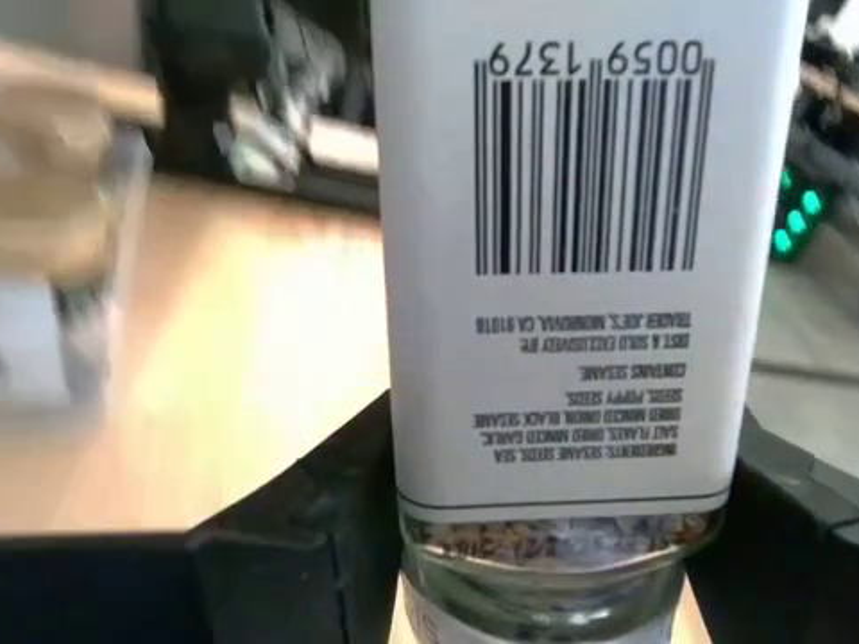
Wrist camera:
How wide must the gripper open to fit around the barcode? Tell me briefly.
To grasp the barcode, the gripper must open about 2.4 centimetres.
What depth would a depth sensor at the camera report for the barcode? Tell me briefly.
The barcode lies at roughly 5.9 centimetres from the camera.
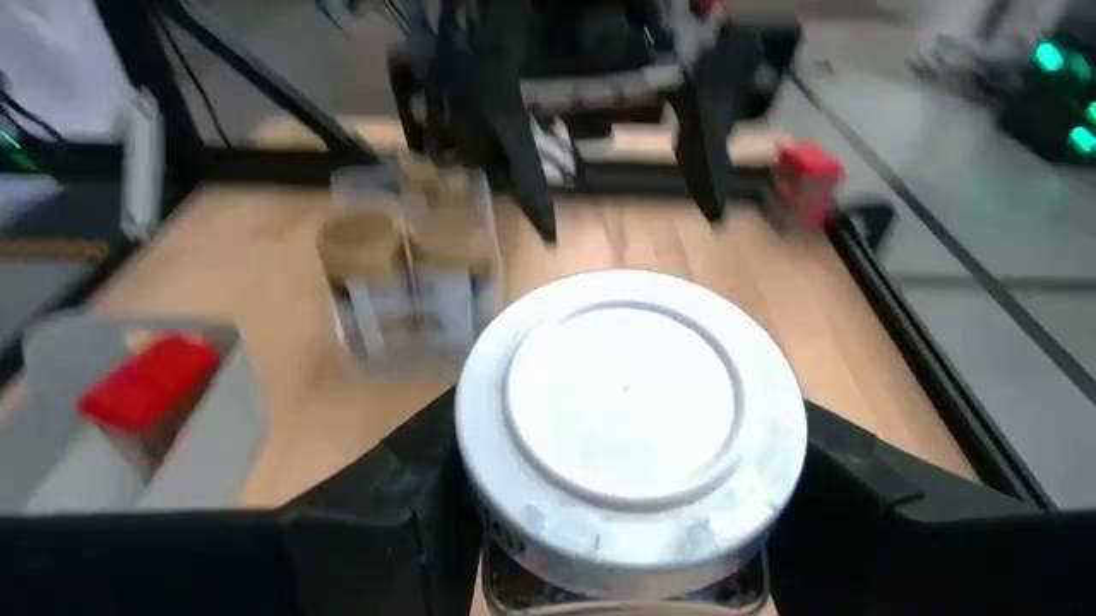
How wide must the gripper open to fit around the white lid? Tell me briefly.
To grasp the white lid, the gripper must open about 4.7 centimetres.
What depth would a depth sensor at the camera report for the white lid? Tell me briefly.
The white lid lies at roughly 7.4 centimetres from the camera.
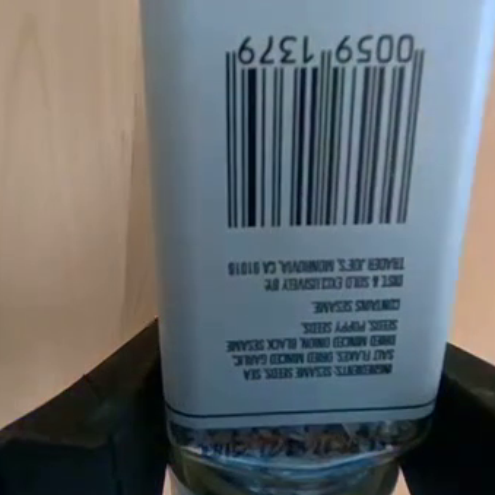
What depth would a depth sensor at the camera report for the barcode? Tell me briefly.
The barcode lies at roughly 5.8 centimetres from the camera.
